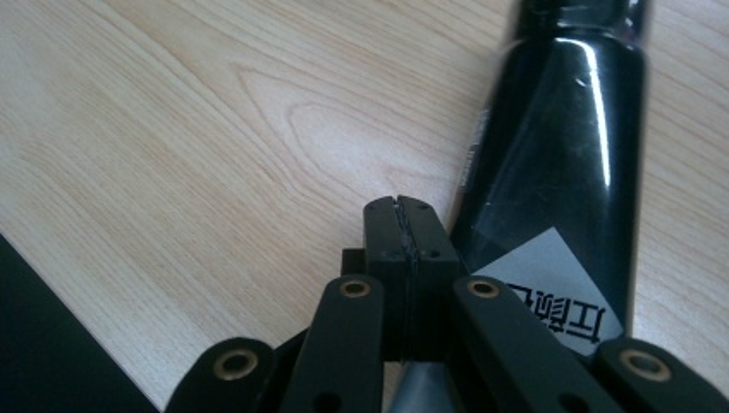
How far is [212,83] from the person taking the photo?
0.14m

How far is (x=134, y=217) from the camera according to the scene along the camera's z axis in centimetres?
13.1

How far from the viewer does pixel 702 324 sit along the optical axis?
0.11 meters

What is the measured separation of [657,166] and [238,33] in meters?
0.16

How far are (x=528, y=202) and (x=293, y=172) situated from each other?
0.08 meters

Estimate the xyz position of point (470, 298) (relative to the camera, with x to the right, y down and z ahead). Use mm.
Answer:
(19, 17, 68)

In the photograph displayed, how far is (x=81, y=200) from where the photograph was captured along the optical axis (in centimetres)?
13.5

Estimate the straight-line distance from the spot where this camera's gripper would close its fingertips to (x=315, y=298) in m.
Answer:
0.03

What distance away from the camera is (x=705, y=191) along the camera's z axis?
116 millimetres

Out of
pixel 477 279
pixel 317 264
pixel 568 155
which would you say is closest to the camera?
pixel 477 279

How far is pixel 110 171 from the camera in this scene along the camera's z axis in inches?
5.39

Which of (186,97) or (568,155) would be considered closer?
(568,155)

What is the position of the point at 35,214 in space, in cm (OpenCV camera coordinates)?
(-12.0, 0.3, 13.5)

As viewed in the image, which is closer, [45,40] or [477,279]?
[477,279]

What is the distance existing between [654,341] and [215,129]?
0.16 m

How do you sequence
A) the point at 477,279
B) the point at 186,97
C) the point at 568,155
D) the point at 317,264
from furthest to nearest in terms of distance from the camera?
the point at 186,97 > the point at 317,264 > the point at 568,155 > the point at 477,279

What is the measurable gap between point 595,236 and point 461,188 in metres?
0.03

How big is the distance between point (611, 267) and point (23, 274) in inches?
7.04

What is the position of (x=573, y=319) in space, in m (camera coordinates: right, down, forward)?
(0.045, 0.024, 0.079)

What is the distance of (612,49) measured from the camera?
0.262 feet

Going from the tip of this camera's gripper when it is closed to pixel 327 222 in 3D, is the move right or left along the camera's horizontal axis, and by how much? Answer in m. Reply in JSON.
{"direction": "left", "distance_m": 0.021}

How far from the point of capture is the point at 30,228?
0.439 ft

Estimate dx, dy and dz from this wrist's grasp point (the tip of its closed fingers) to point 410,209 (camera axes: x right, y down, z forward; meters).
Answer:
(0.003, -0.006, -0.019)

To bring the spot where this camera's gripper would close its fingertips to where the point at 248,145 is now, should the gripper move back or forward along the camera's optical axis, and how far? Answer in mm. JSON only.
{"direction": "forward", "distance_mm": 22}

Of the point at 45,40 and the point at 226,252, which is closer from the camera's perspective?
the point at 226,252

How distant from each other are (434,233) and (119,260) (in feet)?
0.36

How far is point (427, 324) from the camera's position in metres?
0.08
